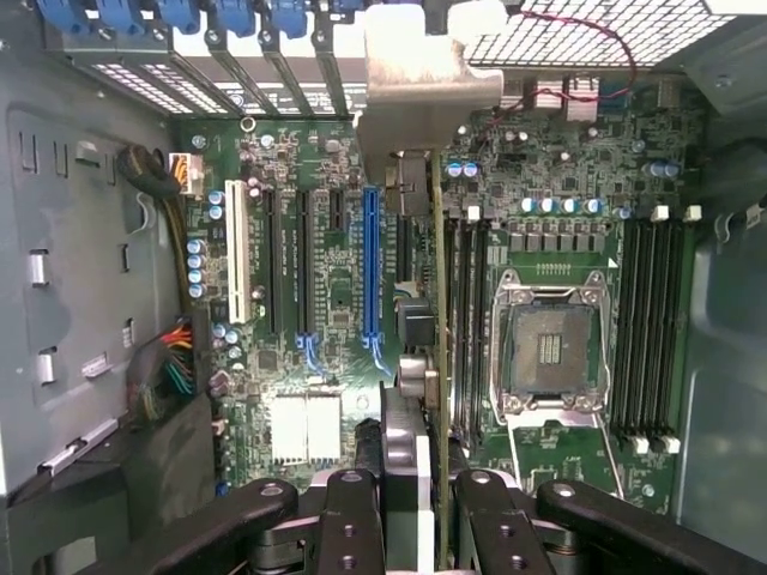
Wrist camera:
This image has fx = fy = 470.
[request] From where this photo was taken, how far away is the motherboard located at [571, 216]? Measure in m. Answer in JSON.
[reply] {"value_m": 0.294}
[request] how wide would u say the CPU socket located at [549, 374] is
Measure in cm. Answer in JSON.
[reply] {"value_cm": 7.4}
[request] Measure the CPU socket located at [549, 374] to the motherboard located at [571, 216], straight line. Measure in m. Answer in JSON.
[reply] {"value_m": 0.102}
